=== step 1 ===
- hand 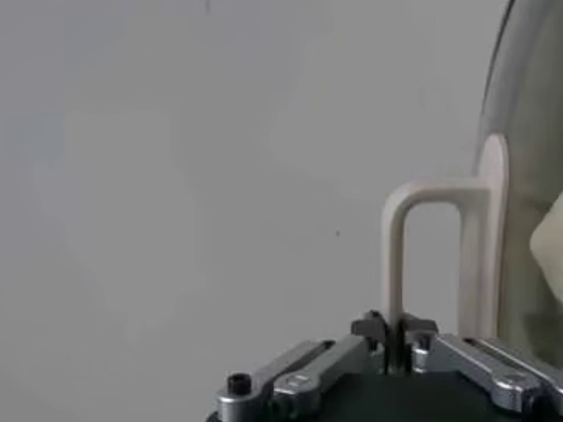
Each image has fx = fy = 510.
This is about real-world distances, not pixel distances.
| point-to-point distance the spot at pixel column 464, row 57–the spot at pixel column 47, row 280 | 50cm |
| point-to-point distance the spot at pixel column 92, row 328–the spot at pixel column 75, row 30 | 32cm |
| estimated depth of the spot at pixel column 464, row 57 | 48cm |
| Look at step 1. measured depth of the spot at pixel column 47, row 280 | 60cm |
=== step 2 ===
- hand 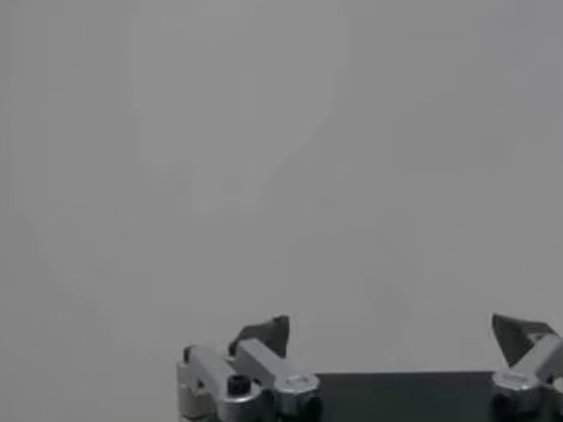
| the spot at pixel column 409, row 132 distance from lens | 49cm |
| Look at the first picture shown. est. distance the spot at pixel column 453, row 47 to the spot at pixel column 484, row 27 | 4cm |
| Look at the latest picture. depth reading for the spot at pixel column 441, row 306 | 48cm |
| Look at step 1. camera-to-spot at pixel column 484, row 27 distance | 47cm |
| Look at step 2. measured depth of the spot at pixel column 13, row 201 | 55cm |
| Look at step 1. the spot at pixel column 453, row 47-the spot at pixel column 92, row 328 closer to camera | the spot at pixel column 453, row 47 |
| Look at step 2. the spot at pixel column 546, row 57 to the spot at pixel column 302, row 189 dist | 28cm |
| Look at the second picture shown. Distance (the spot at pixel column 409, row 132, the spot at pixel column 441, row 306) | 18cm |
